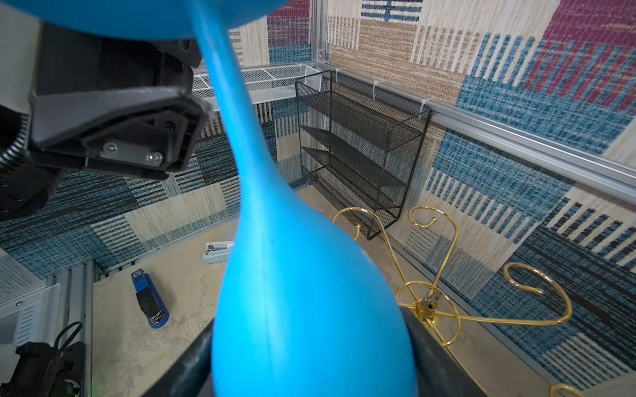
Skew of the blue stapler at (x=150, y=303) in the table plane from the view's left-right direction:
45°
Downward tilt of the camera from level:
40°
